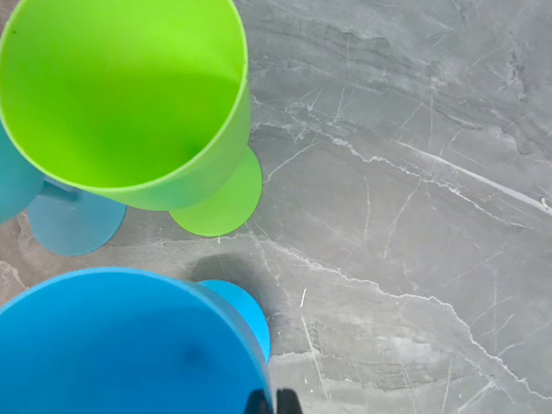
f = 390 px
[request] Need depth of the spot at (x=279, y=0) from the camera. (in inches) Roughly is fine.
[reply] About 12 inches.
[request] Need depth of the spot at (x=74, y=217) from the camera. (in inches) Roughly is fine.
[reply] About 11 inches.
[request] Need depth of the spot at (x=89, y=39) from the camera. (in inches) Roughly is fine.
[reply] About 6 inches.
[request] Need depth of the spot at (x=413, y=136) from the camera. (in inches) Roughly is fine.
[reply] About 11 inches.
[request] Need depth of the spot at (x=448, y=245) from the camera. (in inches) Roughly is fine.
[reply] About 11 inches.
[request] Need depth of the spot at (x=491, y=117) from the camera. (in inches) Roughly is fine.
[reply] About 11 inches.
